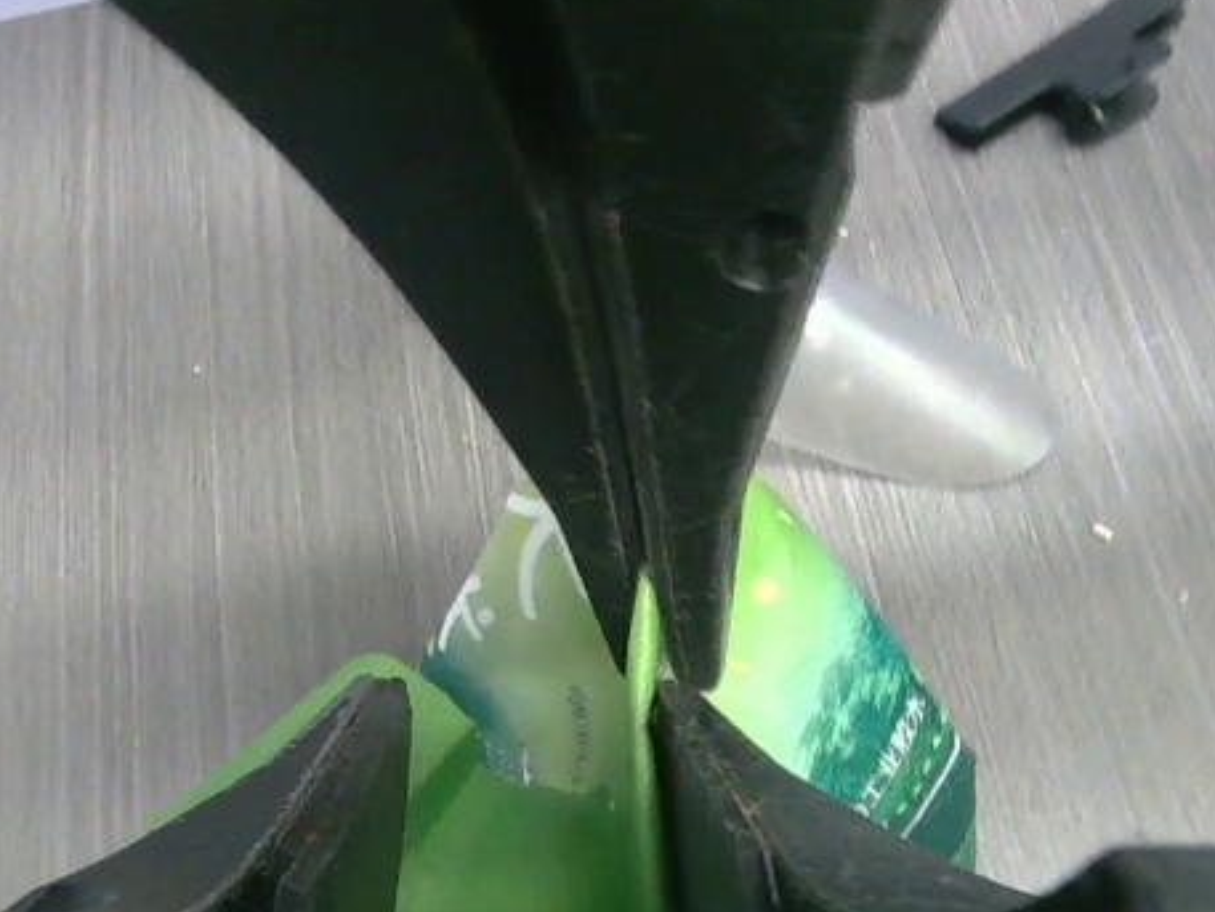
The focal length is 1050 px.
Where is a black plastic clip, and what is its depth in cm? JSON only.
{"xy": [1086, 78], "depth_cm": 36.1}
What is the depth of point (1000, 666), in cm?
32.0
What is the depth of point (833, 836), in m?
0.089
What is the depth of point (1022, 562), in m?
0.329
